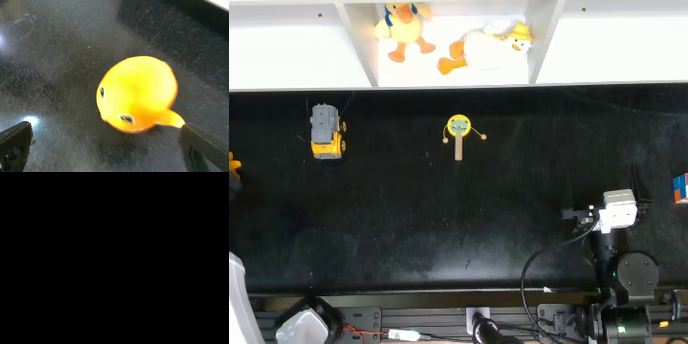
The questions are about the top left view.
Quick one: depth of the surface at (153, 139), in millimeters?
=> 230 mm.
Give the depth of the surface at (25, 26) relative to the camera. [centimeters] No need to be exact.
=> 33 cm.
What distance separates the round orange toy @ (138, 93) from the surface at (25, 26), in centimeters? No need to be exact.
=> 34 cm.
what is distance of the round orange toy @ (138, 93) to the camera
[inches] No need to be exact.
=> 5 in.
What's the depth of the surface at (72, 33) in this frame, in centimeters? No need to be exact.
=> 31 cm.
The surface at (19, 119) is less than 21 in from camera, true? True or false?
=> True.
